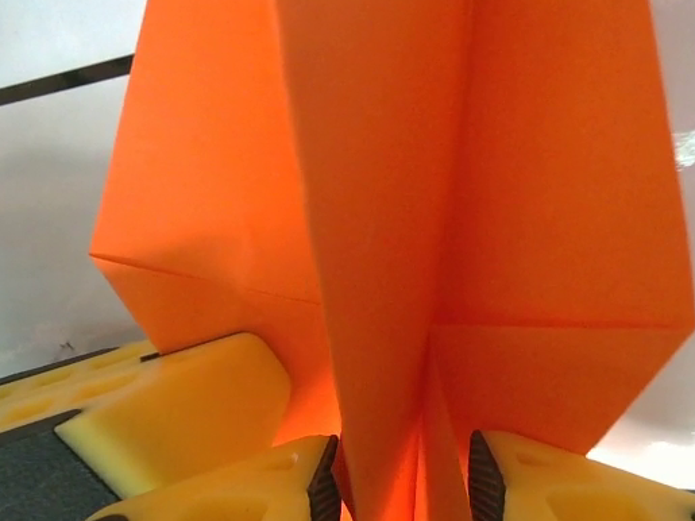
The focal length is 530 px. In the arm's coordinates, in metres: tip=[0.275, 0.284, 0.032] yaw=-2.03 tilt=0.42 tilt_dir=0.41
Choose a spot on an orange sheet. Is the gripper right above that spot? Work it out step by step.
Orange sheet: at (452, 297)
Where the gripper would land: (416, 441)
Error right in the image ≈ 0.006 m
Error up in the image ≈ 0.028 m
Image right, in the arm's axes = (cos(yaw), sin(yaw)) = (cos(-2.03), sin(-2.03)) = (-0.443, -0.896)
Image up, in the arm's axes = (-sin(yaw), cos(yaw)) = (0.896, -0.443)
Move = error right × image right + error up × image up = 0.006 × (-0.443, -0.896) + 0.028 × (0.896, -0.443) = (0.022, -0.018) m
Goal = tip + move = (0.275, 0.284) + (0.022, -0.018) = (0.297, 0.266) m
Distance to move = √(0.022² + (-0.018)²) = 0.028 m
Lined up (within 0.02 m)? 0.028 ≥ 0.02, so no
